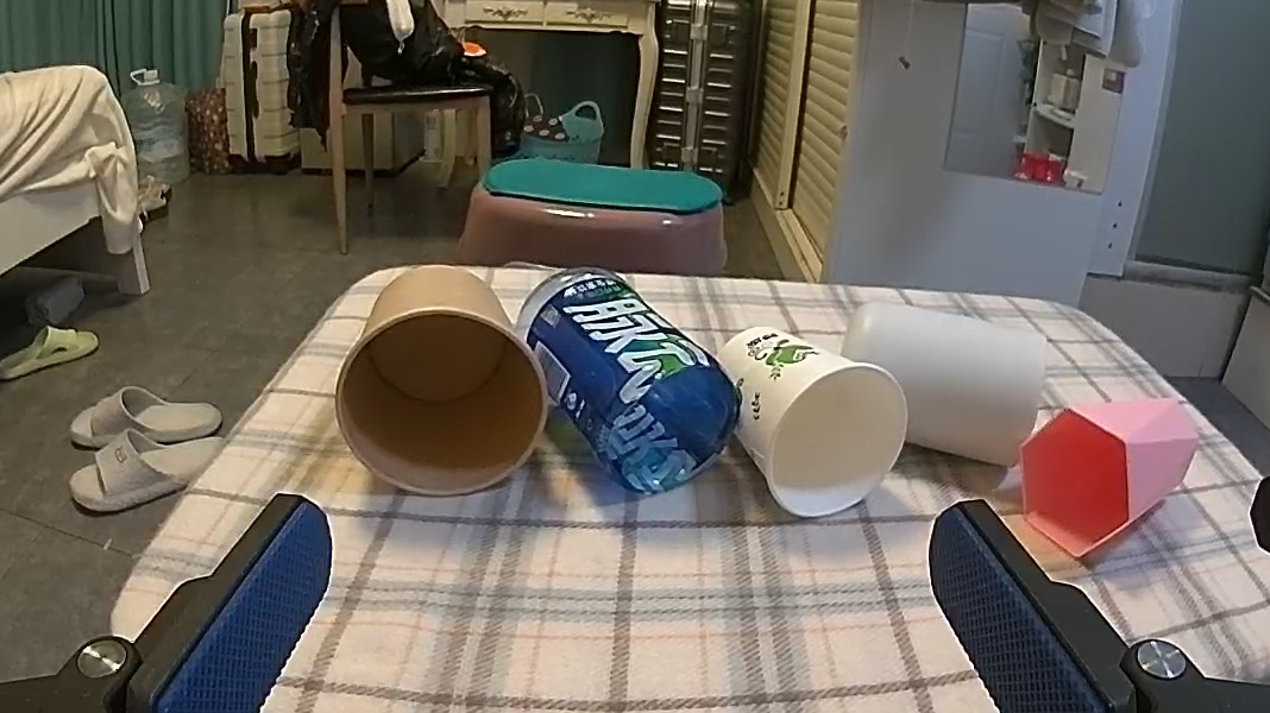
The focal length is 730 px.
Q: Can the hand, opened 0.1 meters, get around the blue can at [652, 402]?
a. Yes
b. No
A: a. Yes
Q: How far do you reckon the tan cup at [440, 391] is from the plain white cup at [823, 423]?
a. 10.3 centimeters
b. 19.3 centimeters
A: b. 19.3 centimeters
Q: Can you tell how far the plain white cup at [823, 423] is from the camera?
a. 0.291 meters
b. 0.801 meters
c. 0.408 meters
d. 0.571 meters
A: a. 0.291 meters
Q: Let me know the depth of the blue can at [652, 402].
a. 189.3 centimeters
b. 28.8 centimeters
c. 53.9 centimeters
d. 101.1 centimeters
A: b. 28.8 centimeters
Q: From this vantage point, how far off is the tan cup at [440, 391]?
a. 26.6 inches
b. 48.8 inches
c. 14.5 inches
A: c. 14.5 inches
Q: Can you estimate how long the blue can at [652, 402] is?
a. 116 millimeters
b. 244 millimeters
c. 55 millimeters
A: a. 116 millimeters
